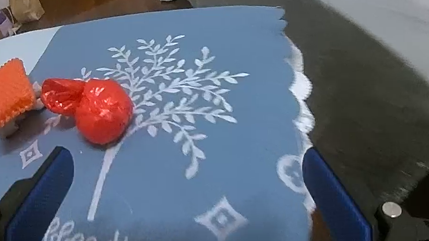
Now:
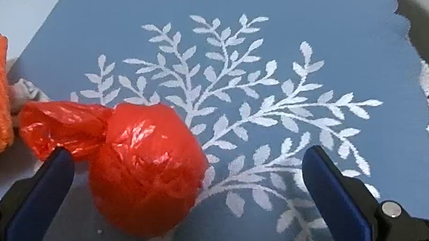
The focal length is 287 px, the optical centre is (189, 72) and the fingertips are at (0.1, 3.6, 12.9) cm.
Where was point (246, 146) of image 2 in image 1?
[160, 103]
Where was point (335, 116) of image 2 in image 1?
[215, 84]
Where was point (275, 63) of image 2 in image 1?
[184, 60]
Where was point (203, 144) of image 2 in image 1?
[137, 104]
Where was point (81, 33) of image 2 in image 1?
[69, 56]
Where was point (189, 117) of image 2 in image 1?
[131, 92]
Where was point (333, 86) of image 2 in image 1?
[217, 69]
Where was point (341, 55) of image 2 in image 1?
[230, 49]
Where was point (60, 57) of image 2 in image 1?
[57, 71]
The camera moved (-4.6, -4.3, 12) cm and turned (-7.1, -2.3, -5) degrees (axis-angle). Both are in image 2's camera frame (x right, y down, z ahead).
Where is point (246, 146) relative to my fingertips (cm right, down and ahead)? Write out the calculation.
Match in image 1: (160, 103)
Lens distortion: small
With the camera's turn undone = (160, 103) rotated by (7.1, 2.3, 5) degrees = (171, 65)
Shift in y = 65 - 146 = -81 px
Pixels from centre = 65 - 72 = -7 px
Depth = (focal length * move down - pixels from centre * move ahead) / shift = (287 * (-4.3) - (-7) * 12) / (-81) = (-1234.1 - (-84)) / (-81) = -1150.1 / (-81) = 14.2 cm
Right of the camera: about 2.9 cm
Down from the camera: about 3.8 cm
From the fingertips = (right, down, depth) - fingertips = (2.9, 3.8, 14.2) - (0.1, 3.6, 12.9) = (2.8, 0.2, 1.3) cm
Would closing now pinch that exact spot? maybe
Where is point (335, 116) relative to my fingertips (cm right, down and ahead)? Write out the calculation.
Match in image 1: (215, 84)
Lens distortion: too large to triangulate
Estimated depth: about 14.2 cm
Right of the camera: about 8.1 cm
Down from the camera: about 2.5 cm
From the fingertips = (right, down, depth) - fingertips = (8.1, 2.5, 14.2) - (0.1, 3.6, 12.9) = (8.0, -1.1, 1.3) cm
Would closing now pinch that exact spot? no
